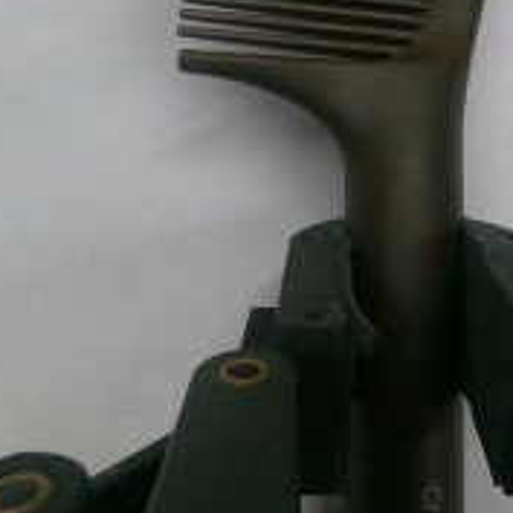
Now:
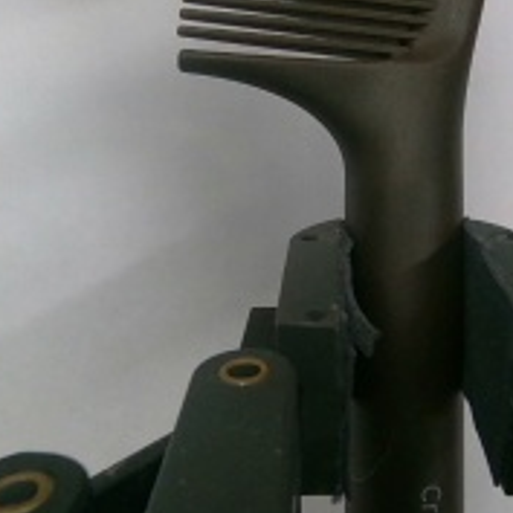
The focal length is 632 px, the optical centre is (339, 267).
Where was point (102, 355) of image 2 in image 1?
[99, 265]
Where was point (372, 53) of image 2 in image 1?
moved
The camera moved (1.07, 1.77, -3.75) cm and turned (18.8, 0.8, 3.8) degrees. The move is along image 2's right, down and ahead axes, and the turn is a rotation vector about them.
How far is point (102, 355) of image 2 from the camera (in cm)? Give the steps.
Same point in image 1: (99, 265)
Lens distortion: small
Without the rotation = (99, 265) rotated by (-18.8, -0.8, -3.8) degrees = (82, 498)
Disparity in y = 498 - 355 = 143 px
Pixels from centre = 498 - 267 = 231 px
Depth = (focal length * move down - pixels from centre * move ahead) / disparity = (632 * 1.77 - 231 * (-3.75)) / 143 = (1118.64 - (-866.25)) / 143 = 1984.89 / 143 = 13.9 cm
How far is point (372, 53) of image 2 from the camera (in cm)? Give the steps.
Same point in image 1: it moved, so can't triangulate
Estimated depth ≈ 8.5 cm
